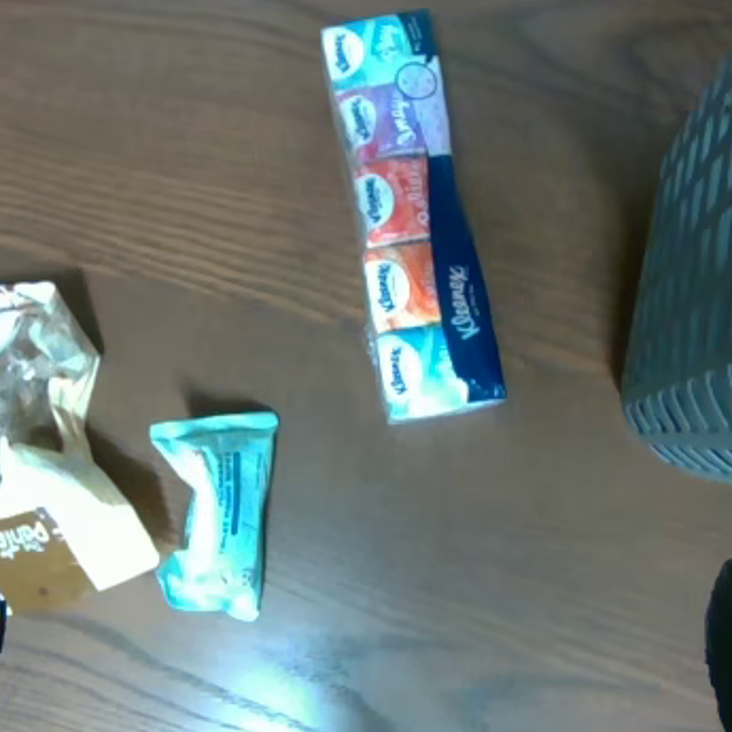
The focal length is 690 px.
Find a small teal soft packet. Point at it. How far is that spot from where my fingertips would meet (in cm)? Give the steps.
Where the fingertips would meet: pixel (317, 600), depth ≈ 9.5 cm
Small teal soft packet: pixel (215, 448), depth ≈ 42.1 cm
Ahead = object depth − fingertip depth = 42.1 − 9.5 = 32.6 cm
Right of the fingertips ≈ -6.5 cm
Down from the fingertips ≈ 2.2 cm
Distance = √(ahead² + right² + down²) = √(32.6² + (-6.5)² + 2.2²) = 33.3 cm
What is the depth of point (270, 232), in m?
0.495
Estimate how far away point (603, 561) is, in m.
0.440
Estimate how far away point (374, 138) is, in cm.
43.8
